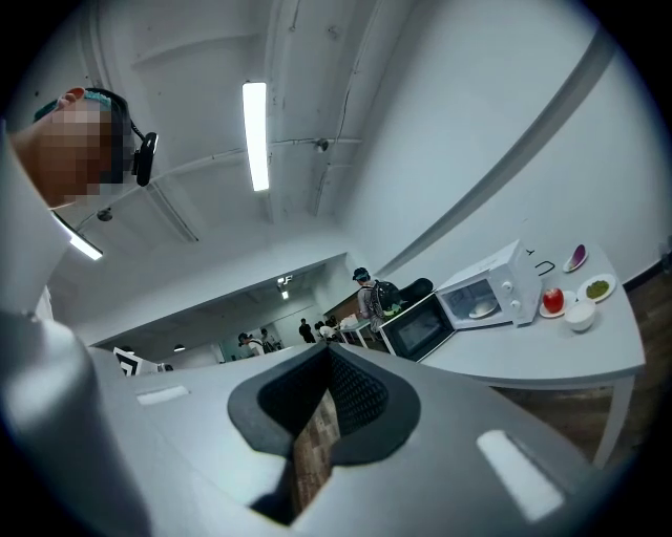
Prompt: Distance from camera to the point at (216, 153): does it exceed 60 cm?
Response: yes

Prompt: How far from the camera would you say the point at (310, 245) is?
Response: 298 cm or so.

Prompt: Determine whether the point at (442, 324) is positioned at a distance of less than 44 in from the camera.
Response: yes

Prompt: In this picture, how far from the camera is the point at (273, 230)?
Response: The depth is 291 cm.

